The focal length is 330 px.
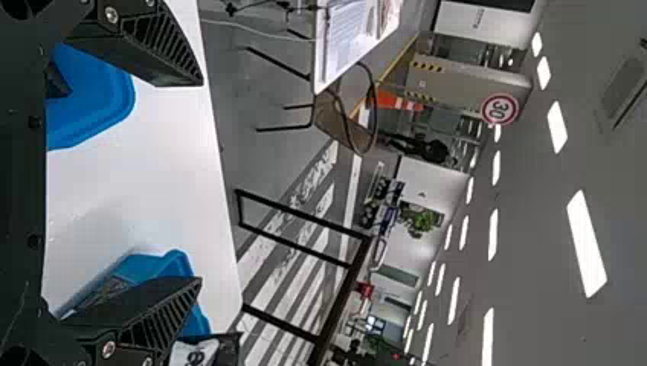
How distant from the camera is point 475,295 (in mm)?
6075

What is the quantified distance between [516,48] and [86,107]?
35.419ft

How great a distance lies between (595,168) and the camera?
340.2 centimetres

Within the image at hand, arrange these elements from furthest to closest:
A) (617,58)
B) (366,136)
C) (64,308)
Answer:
(617,58) → (366,136) → (64,308)

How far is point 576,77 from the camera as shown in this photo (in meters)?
4.82

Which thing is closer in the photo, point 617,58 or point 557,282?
point 557,282

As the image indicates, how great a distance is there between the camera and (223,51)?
5.537 feet

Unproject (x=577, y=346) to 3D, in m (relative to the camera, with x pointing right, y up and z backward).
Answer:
(2.128, -1.390, -2.744)

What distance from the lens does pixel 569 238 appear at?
3.48m

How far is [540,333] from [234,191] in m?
3.45

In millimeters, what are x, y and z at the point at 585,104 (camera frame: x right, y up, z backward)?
(3347, 993, -4186)

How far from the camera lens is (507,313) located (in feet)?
14.44

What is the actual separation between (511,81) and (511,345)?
226.23 inches

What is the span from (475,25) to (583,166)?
6.93 meters

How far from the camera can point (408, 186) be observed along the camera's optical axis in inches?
395.08

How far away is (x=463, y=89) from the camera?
303.52 inches

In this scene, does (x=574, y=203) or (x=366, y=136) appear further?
(x=574, y=203)

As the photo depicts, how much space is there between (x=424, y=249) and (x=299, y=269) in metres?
6.23

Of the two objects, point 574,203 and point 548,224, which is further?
point 548,224

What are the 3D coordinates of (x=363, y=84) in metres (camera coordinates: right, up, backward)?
(0.578, 1.406, -4.765)

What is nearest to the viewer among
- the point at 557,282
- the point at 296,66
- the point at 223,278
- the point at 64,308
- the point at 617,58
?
the point at 64,308

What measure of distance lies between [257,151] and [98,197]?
1.96 metres

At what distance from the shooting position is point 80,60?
29.1 centimetres
